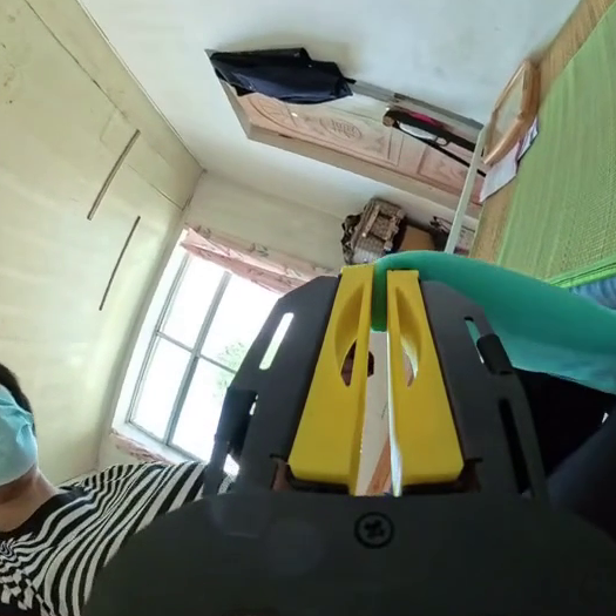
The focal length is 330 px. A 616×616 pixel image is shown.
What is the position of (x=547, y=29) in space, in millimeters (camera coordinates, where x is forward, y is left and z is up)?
(750, -878, 1086)

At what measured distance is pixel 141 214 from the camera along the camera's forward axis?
3.314 metres

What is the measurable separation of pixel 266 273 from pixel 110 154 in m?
2.032

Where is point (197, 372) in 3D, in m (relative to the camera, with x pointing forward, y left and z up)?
(4.095, 1.399, -0.812)

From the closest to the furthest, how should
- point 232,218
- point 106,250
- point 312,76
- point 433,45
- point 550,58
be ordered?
1. point 550,58
2. point 433,45
3. point 312,76
4. point 106,250
5. point 232,218

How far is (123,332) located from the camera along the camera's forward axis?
380.9 cm

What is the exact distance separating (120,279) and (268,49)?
2853mm

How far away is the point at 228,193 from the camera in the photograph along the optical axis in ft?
12.753

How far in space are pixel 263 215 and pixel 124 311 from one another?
1.997m

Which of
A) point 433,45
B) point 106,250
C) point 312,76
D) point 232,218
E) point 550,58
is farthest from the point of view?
point 232,218

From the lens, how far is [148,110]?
8.858 ft

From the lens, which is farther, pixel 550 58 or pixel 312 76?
pixel 312 76

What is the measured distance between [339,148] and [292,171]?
2.309 ft

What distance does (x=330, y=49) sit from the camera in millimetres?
1427

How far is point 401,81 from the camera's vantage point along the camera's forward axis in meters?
1.444

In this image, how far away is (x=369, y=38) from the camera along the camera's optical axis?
1248mm

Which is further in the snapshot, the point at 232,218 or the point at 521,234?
the point at 232,218

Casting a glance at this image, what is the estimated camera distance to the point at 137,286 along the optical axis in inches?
147.68

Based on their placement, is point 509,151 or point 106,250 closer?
point 509,151

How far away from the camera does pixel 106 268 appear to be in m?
3.159

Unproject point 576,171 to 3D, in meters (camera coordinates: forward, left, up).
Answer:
(0.572, -0.638, 0.323)

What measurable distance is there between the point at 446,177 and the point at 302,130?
4.001 ft

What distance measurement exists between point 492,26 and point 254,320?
356.9 cm
